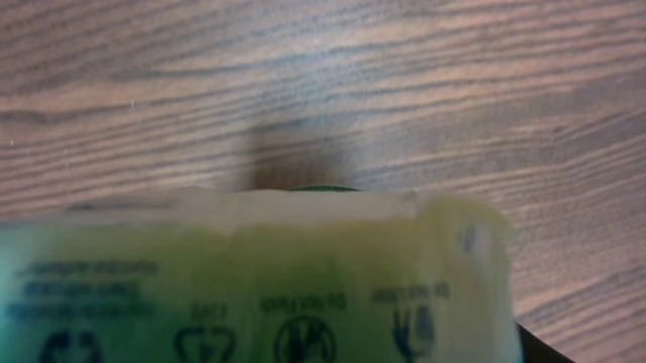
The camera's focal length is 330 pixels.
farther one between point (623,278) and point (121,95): point (623,278)
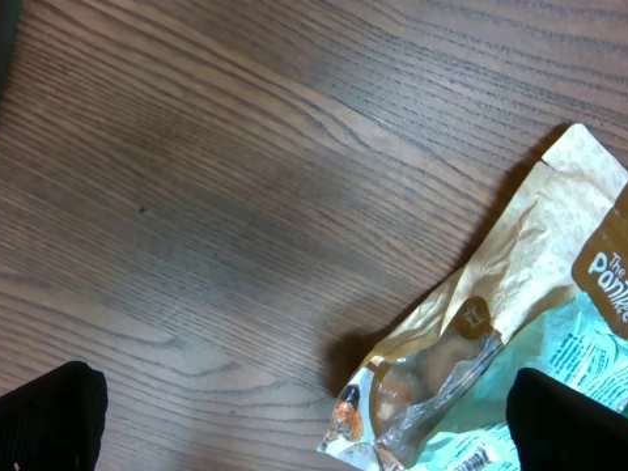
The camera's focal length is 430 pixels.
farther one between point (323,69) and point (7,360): point (7,360)
